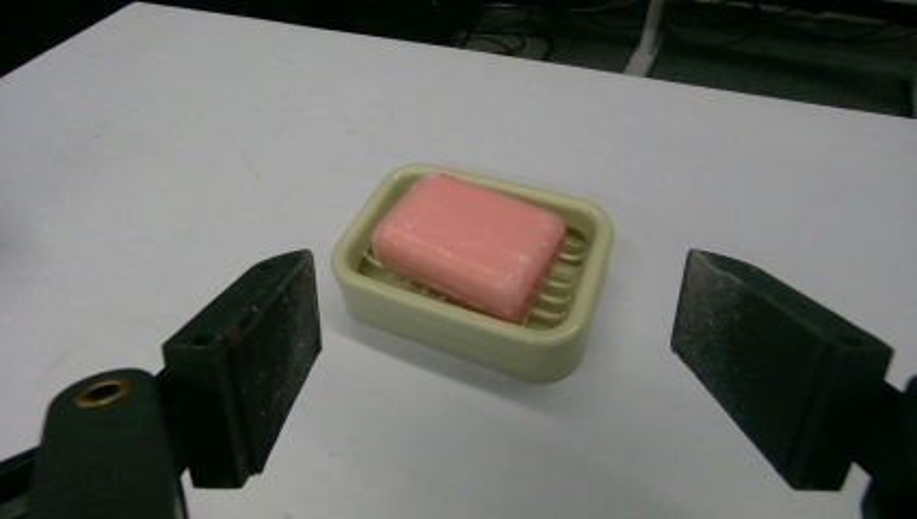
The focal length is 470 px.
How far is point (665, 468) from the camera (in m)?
0.183
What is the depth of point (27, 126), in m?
0.383
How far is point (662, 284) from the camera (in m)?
0.234
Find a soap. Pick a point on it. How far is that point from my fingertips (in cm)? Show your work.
Where the fingertips would meet: at (494, 295), depth ≈ 11.2 cm
Soap: at (470, 245), depth ≈ 20.3 cm
Ahead = object depth - fingertip depth = 20.3 - 11.2 = 9.1 cm
Right of the fingertips ≈ -0.3 cm
Down from the fingertips ≈ -1.5 cm
Distance = √(ahead² + right² + down²) = √(9.1² + (-0.3)² + (-1.5)²) = 9.2 cm
